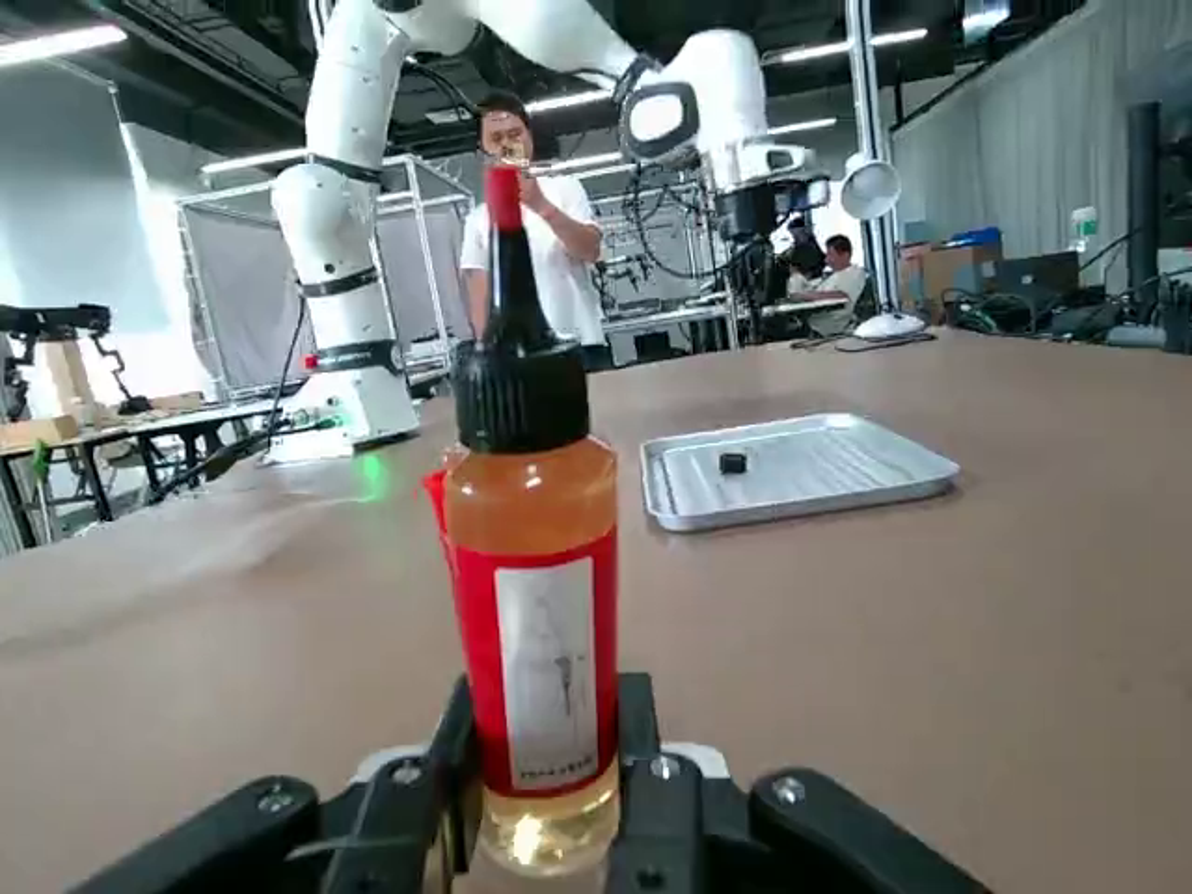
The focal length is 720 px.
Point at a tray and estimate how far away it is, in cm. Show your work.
Pixel: (833, 460)
Edges: (643, 489), (925, 448)
Size in the image = sqrt((925 - 643)^2 + (489 - 448)^2) = 285 px
True size: about 20.2 cm
Distance from the camera = focal length * true size / size in the image = 720 * 20.2 / 285 = 51.0 cm
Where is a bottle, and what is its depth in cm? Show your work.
Pixel: (531, 492)
Edges: (446, 521), (615, 519)
Size in the image = sqrt((615 - 446)^2 + (521 - 519)^2) = 169 px
True size: about 2.8 cm
Distance from the camera = focal length * true size / size in the image = 720 * 2.8 / 169 = 11.9 cm
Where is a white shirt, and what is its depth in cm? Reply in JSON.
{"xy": [568, 298], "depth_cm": 237.0}
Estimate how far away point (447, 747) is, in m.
0.12
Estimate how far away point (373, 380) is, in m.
1.05
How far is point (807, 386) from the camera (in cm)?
95.8
